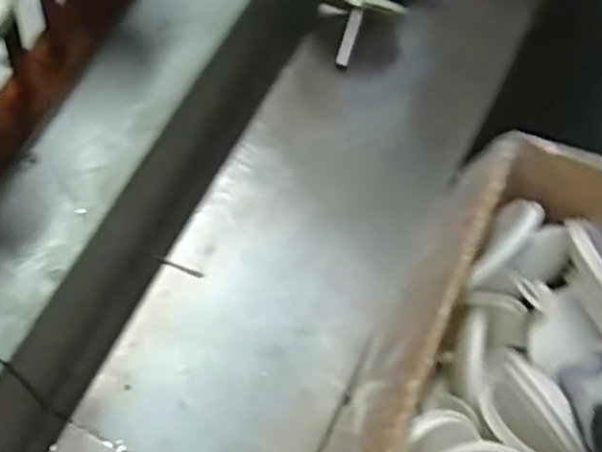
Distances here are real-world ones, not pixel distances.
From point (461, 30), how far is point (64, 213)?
599 mm

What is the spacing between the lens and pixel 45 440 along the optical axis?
672 mm

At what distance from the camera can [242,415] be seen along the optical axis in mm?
725

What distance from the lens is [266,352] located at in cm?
75.4

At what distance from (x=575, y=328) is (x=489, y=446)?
17.8 centimetres

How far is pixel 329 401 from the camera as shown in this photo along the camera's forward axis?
2.436 ft

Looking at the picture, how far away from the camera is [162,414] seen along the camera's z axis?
27.96 inches

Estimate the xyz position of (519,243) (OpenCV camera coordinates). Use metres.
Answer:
(0.212, 0.020, 0.743)

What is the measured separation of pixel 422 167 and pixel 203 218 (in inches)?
10.94

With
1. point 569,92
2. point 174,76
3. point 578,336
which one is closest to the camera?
point 174,76

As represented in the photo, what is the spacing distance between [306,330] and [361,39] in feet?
1.239

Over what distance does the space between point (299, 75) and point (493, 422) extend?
46.9 centimetres

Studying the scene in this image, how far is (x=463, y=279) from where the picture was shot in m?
0.656

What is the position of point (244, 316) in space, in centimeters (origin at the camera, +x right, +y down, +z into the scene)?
(-6.3, 10.0, 76.8)

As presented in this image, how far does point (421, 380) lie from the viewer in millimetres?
597

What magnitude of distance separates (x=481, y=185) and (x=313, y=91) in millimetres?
278

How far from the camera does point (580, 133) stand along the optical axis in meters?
1.793

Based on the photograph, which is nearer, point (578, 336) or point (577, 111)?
point (578, 336)

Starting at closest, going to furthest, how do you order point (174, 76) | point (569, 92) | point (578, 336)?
point (174, 76), point (578, 336), point (569, 92)

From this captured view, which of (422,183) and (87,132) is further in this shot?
(422,183)

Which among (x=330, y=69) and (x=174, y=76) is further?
(x=330, y=69)

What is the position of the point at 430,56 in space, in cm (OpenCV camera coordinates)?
(15.4, -20.6, 93.7)

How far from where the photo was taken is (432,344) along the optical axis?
62.2 centimetres
